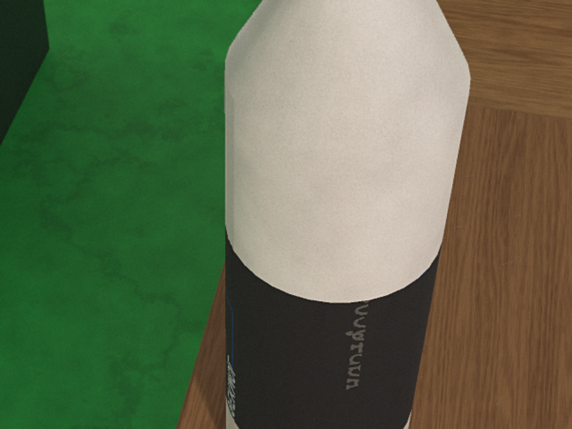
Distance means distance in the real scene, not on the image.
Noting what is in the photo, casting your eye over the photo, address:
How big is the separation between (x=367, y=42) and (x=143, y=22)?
1.911 meters

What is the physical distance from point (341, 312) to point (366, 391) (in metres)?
0.057

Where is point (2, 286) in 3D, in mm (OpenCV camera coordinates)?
(-416, 105, 1824)

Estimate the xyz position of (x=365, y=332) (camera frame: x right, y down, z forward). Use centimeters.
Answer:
(3.1, 4.6, 48.6)

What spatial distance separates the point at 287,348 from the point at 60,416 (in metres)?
1.229

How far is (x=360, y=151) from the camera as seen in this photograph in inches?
16.35

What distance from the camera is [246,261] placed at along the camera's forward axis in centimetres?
48.0

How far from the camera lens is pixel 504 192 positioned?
736mm

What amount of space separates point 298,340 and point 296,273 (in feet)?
0.126

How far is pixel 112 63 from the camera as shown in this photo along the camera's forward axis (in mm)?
2188

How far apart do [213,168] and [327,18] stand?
63.51 inches

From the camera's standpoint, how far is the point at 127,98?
6.965 ft

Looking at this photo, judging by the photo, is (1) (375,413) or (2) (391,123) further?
(1) (375,413)

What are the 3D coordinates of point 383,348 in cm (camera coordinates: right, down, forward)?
(3.9, 5.4, 50.0)

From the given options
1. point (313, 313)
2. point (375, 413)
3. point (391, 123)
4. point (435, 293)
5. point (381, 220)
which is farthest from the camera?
point (435, 293)

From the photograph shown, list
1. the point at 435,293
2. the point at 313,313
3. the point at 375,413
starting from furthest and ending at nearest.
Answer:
the point at 435,293 > the point at 375,413 > the point at 313,313

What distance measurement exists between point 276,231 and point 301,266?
18mm

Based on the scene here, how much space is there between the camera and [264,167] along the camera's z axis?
435 millimetres

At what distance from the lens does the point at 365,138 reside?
41.4 centimetres

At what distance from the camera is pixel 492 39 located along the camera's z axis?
4.996ft

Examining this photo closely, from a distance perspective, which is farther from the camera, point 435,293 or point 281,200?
point 435,293

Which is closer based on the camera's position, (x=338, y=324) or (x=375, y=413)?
(x=338, y=324)

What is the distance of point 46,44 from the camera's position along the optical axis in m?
2.180
